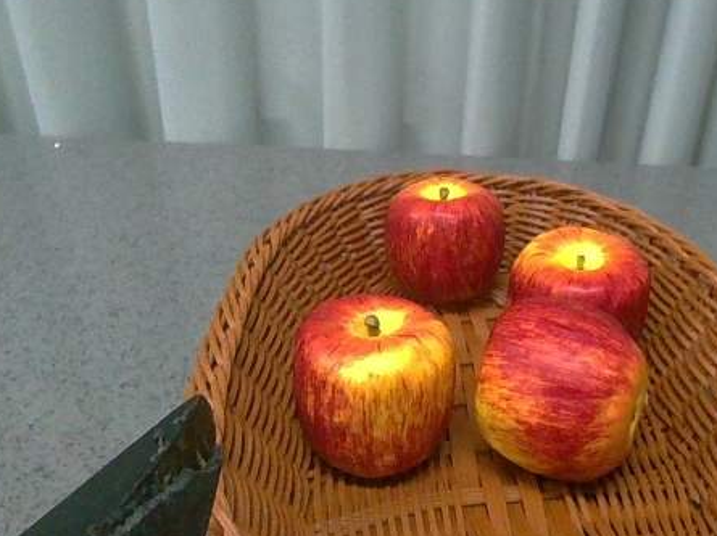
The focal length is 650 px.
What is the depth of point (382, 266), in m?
0.407
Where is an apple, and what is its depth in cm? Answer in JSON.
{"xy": [564, 372], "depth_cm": 23.7}
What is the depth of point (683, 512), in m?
0.256
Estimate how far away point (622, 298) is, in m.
0.292
